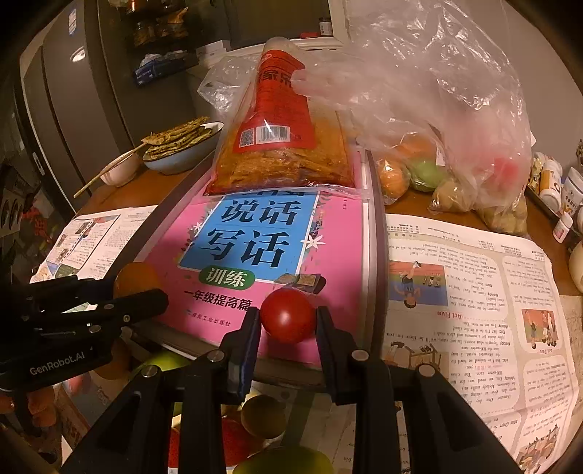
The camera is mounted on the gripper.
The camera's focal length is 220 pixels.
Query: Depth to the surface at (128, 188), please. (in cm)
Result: 38.1 cm.
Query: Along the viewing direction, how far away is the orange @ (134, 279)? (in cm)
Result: 13.5 cm.
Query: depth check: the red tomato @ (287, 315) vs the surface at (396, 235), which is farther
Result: The surface at (396, 235).
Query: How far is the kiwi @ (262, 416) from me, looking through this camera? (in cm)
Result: 9.6 cm.
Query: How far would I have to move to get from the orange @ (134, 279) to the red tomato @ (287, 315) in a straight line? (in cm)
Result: 11.6 cm.
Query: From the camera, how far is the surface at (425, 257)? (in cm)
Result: 17.3 cm.
